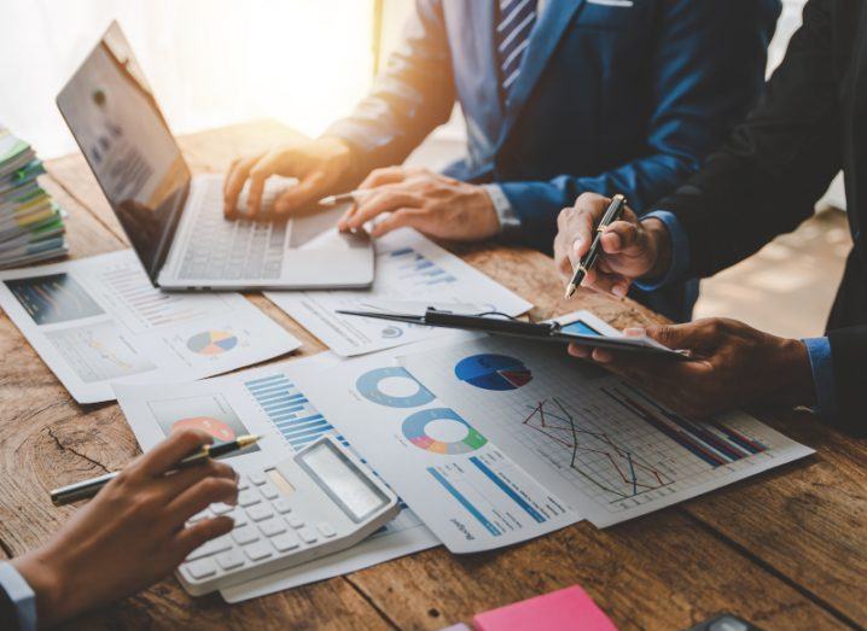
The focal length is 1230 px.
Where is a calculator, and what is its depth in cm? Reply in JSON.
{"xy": [290, 516], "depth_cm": 79.5}
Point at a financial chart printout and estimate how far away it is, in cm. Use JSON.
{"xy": [592, 430], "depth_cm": 90.2}
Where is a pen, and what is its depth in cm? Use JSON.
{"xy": [184, 463], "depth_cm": 76.6}
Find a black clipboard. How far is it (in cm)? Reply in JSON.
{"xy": [518, 331], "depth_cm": 88.4}
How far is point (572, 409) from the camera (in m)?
0.923
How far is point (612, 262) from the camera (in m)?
1.117
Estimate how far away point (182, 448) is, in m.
0.761
